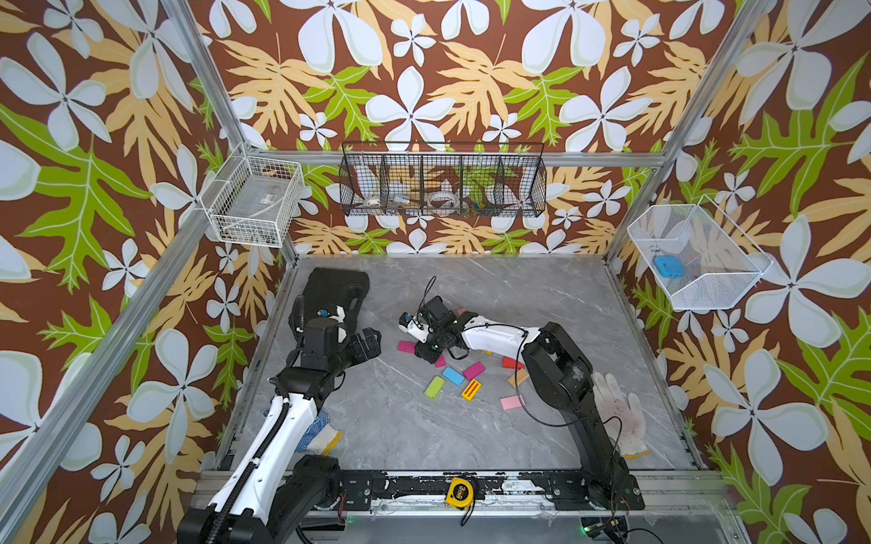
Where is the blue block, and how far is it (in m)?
(456, 377), 0.922 m
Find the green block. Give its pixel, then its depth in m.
(432, 391), 0.902 m
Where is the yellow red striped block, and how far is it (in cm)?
(472, 389), 90.0 cm
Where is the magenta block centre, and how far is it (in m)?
(475, 370), 0.949 m
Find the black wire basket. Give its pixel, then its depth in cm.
(400, 179), 101.6 cm
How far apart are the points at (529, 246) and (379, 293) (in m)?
0.57
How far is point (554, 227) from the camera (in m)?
1.16
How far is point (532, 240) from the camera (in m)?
1.21
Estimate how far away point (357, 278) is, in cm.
110.0
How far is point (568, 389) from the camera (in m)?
0.56
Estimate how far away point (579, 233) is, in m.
1.19
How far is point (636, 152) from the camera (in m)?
0.95
